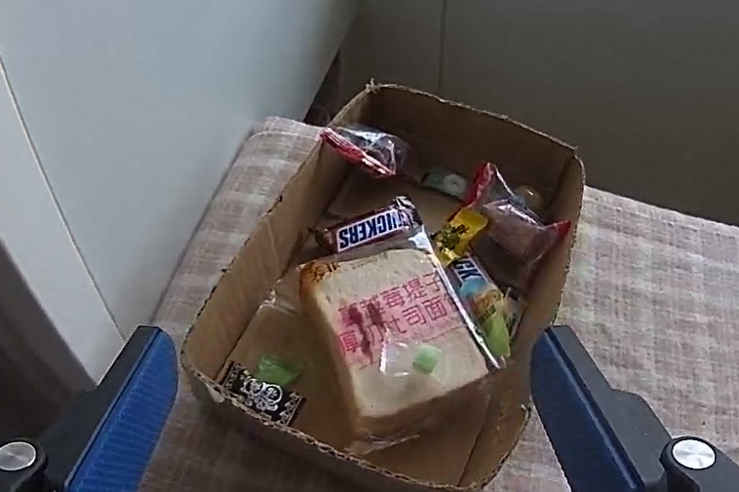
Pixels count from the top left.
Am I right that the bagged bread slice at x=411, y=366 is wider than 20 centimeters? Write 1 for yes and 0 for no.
0

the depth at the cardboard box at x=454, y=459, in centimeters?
30.7

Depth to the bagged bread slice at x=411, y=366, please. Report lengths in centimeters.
30.2

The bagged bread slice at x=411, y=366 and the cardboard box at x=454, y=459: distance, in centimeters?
6.5

